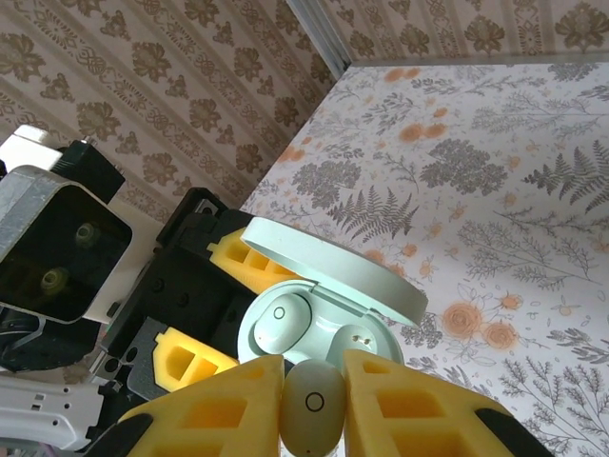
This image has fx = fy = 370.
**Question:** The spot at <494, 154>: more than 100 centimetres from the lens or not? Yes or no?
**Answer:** no

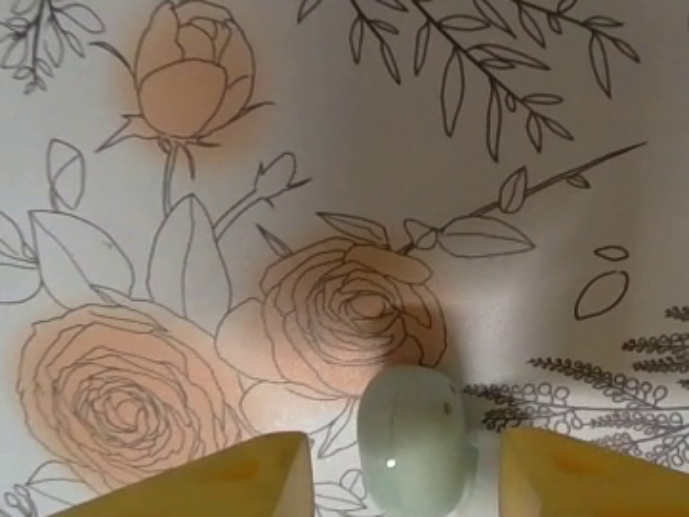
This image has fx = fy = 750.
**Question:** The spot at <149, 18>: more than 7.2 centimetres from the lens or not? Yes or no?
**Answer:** yes

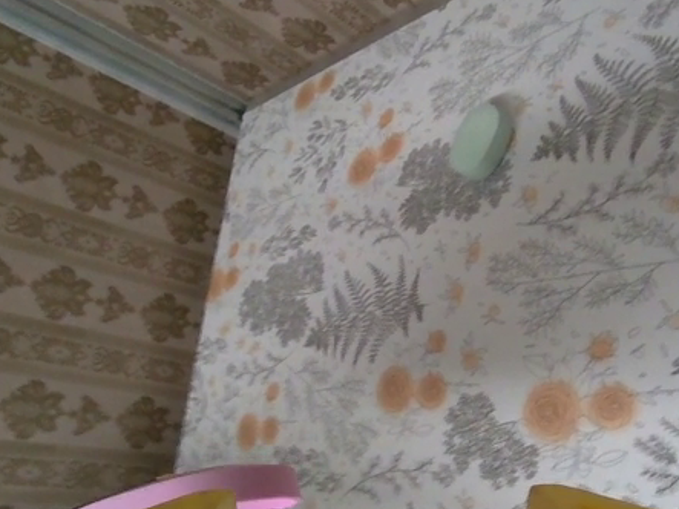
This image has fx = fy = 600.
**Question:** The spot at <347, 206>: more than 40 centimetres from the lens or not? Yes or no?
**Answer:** yes

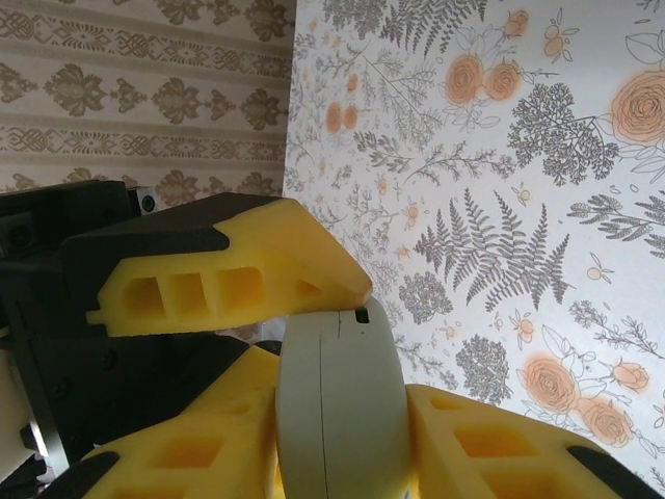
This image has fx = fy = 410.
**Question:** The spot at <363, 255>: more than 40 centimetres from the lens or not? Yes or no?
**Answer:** yes

